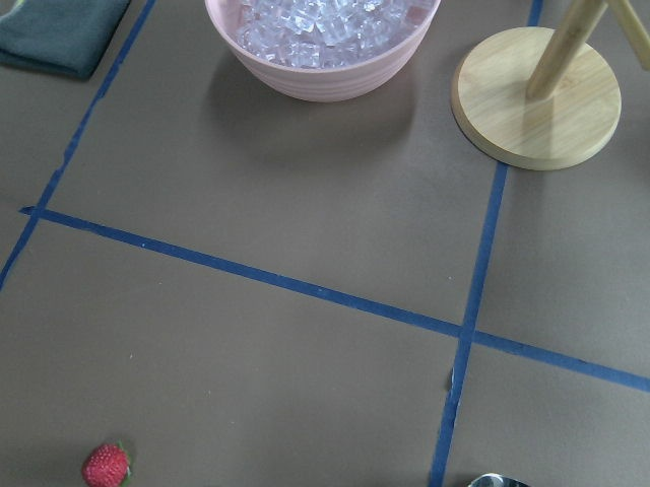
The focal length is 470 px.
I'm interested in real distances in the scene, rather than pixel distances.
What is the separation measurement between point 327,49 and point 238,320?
0.247m

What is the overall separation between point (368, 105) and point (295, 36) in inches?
3.65

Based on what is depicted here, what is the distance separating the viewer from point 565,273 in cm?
38.9

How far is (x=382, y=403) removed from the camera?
1.199ft

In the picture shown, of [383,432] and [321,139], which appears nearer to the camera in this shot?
[383,432]

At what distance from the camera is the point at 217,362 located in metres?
0.384

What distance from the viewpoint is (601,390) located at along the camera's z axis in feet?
1.176

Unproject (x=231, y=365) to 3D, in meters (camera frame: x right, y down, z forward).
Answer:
(-0.077, 0.101, 0.382)

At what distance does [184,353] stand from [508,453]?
0.864 ft

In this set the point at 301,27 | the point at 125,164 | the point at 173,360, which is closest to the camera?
the point at 173,360

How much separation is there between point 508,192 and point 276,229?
20.8 cm

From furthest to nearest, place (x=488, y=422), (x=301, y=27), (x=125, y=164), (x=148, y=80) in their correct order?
(x=148, y=80), (x=125, y=164), (x=301, y=27), (x=488, y=422)

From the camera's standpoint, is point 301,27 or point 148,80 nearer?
point 301,27

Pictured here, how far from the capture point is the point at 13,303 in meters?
0.411

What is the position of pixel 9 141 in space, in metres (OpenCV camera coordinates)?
(-0.316, -0.100, 0.467)

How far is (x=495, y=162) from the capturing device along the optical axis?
42.7 centimetres

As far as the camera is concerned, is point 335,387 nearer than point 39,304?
Yes

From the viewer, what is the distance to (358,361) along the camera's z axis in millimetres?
377

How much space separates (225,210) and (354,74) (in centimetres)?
16.4

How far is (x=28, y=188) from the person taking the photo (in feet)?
1.471

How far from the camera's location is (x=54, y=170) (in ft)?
1.487

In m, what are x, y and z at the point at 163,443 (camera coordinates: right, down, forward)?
(-0.127, 0.158, 0.365)

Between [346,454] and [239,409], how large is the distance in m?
0.090
